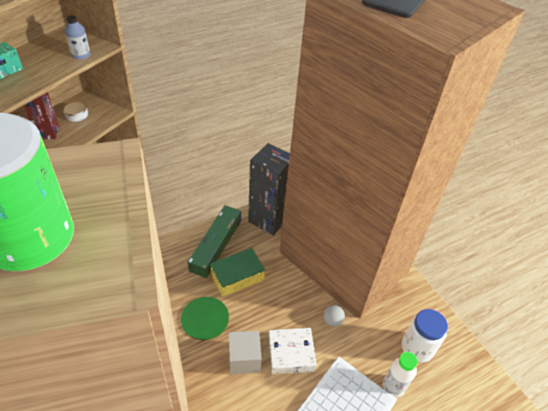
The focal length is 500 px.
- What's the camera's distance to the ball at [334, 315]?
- Approximately 39.9 inches.
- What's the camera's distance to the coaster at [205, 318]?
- Approximately 40.7 inches.
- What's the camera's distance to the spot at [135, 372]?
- Approximately 18.2 inches.
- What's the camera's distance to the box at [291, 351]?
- Approximately 38.1 inches.
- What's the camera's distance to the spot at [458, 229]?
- Approximately 81.4 inches.
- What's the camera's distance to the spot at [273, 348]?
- Approximately 38.2 inches.
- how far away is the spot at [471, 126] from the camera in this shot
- It's roughly 32.4 inches from the lens.
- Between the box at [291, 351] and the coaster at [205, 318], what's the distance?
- It comes to 7.6 inches.
